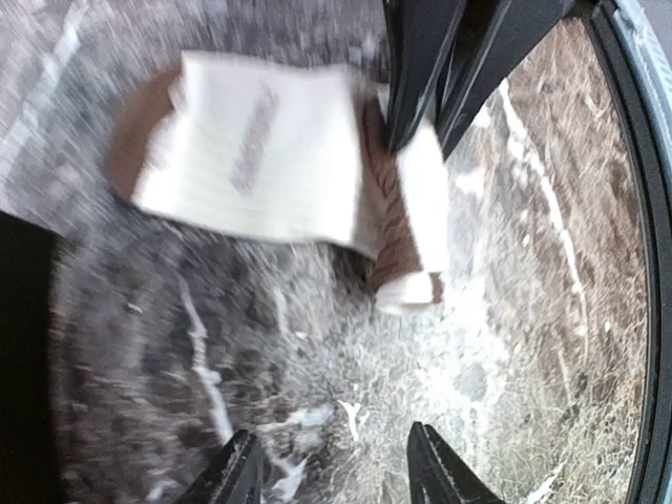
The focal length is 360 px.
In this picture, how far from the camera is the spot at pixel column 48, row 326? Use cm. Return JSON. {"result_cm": 11.4}
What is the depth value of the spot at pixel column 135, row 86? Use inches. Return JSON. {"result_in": 5.3}
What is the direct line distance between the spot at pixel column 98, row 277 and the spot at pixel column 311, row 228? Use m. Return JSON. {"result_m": 0.087}
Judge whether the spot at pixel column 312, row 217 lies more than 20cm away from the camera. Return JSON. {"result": false}
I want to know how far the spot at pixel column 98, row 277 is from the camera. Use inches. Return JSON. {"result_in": 4.8}
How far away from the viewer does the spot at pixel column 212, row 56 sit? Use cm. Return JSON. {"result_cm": 14.1}
